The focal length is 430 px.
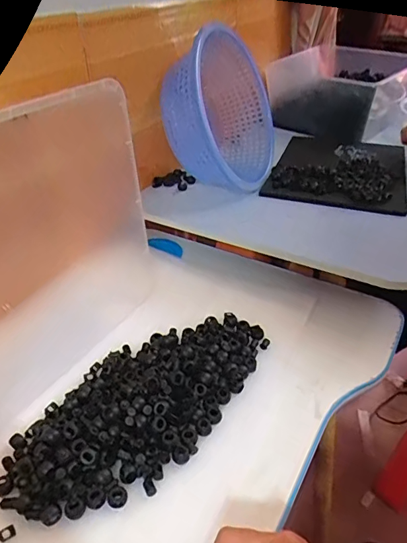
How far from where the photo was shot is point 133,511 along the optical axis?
38.7cm

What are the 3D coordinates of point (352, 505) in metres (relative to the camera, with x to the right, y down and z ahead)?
(0.423, 0.662, 1.223)

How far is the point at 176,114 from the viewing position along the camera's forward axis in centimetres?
70.3

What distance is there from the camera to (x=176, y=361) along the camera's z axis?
49.2cm

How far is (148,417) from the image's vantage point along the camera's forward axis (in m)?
0.43

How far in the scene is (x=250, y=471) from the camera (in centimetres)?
42.1

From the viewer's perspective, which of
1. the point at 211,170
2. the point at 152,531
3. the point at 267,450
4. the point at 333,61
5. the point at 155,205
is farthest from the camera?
the point at 333,61

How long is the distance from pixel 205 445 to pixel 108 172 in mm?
345

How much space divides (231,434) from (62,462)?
0.17m

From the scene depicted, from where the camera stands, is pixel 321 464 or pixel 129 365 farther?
pixel 321 464

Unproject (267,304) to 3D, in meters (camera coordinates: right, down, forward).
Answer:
(0.093, 0.048, 0.631)

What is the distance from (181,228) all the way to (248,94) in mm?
370

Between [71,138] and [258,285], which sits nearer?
[71,138]

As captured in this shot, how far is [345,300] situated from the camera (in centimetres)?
63.5

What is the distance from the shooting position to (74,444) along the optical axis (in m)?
0.41

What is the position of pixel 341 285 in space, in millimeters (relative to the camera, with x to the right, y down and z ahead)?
(216, 21, 674)

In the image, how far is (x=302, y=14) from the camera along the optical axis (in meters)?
1.15

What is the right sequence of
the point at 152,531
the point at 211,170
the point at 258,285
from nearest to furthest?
the point at 152,531, the point at 258,285, the point at 211,170

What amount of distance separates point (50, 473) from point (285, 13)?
1.24m

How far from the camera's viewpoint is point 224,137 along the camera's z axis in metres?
0.91

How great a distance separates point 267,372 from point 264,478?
5.16 inches

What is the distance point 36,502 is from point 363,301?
0.48m

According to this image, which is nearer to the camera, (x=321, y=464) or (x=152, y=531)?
(x=152, y=531)
